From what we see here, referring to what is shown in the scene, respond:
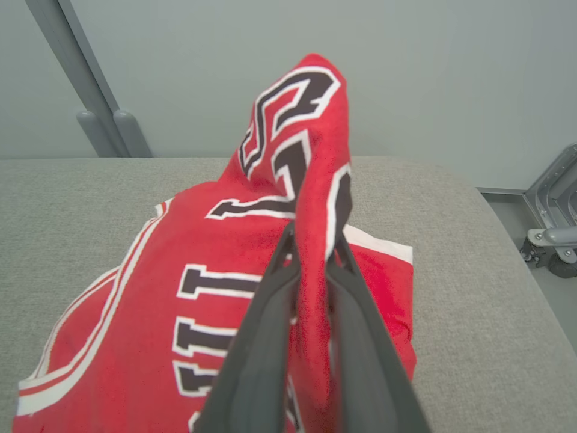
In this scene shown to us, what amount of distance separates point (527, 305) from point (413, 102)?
44.6 cm

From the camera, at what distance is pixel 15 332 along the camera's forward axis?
0.22 meters

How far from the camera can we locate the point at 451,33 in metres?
0.46

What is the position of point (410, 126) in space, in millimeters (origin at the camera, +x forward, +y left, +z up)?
(602, -256, 190)

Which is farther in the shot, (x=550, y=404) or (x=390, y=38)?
(x=390, y=38)

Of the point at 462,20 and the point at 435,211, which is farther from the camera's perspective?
the point at 462,20

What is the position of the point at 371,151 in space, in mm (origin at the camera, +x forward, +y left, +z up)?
(656, -187, 148)

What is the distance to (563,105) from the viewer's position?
1.783 feet

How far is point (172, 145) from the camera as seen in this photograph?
670 millimetres

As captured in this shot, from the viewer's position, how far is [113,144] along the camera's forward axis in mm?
658

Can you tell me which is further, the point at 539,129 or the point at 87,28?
the point at 539,129

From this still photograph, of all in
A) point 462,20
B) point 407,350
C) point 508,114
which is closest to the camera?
point 407,350

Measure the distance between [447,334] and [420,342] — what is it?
0.080ft

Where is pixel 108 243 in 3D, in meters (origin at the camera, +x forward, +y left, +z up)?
(0.277, 0.160, -0.024)

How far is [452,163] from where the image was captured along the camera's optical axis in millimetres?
671

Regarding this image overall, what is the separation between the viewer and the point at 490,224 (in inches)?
11.77

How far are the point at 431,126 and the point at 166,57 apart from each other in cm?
52.5

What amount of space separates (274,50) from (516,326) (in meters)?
0.51

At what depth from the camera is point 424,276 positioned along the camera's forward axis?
0.833 ft

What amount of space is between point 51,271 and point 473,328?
34.9 cm

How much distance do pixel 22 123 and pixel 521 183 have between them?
115.1cm

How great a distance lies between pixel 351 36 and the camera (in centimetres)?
47.9

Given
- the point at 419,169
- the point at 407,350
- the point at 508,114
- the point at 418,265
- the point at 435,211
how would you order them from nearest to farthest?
the point at 407,350 < the point at 418,265 < the point at 435,211 < the point at 419,169 < the point at 508,114
